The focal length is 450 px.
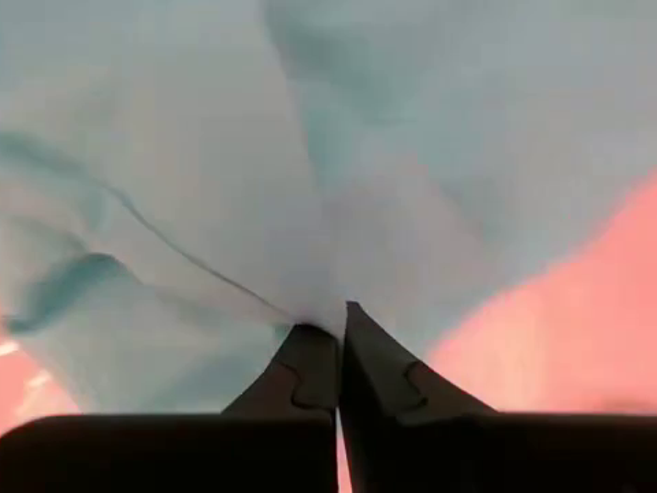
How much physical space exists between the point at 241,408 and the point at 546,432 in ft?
0.119

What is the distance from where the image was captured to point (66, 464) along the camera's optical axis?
1.32 inches

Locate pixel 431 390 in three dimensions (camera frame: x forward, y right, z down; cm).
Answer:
(6.5, 1.5, 2.1)

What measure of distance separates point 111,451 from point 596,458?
38 millimetres

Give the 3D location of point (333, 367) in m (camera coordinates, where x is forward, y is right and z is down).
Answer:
(0.071, 0.001, 0.020)

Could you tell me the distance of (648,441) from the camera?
3.6 centimetres

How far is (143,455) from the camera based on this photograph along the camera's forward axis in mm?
33

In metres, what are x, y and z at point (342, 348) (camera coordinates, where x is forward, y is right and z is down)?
(0.082, 0.003, 0.019)

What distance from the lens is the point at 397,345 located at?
8.1cm

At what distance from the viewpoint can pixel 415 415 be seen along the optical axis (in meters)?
0.057

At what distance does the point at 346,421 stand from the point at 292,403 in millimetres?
30

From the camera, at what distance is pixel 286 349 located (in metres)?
0.077

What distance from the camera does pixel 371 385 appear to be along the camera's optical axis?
0.222 feet

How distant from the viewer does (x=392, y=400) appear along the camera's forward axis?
0.062 m

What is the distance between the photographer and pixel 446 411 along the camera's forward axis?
5.9 centimetres
